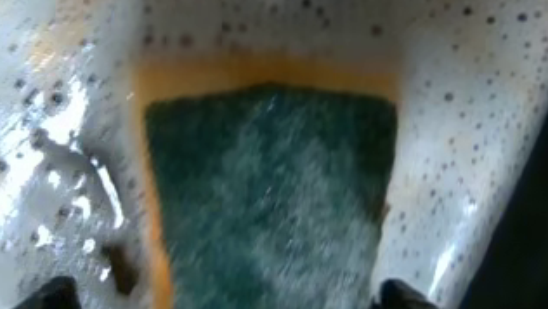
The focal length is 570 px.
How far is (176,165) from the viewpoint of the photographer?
11.9 cm

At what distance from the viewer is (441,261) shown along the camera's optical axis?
0.146 m

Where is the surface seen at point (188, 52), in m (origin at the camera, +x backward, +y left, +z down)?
(-0.119, 0.019, -0.022)

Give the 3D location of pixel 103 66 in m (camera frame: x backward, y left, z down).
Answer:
(-0.119, 0.037, -0.019)

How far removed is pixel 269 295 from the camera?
0.385ft

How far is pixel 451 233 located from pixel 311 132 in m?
0.052

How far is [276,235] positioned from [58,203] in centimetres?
5.2

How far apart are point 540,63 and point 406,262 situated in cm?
5.6

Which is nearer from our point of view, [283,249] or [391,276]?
[283,249]

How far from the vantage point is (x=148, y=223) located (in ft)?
0.410

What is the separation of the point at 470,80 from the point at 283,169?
4.9 cm

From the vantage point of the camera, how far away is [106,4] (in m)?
0.115

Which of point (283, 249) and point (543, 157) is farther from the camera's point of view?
point (543, 157)

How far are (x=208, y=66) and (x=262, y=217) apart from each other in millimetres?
34

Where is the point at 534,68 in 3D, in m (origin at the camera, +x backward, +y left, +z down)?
(-0.130, -0.058, -0.019)

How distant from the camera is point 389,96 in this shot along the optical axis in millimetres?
129

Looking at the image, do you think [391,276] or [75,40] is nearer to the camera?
[75,40]

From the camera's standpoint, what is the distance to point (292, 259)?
115mm

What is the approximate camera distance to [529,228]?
0.146 meters

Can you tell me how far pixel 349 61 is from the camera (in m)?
0.125

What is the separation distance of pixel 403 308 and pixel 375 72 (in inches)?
2.27
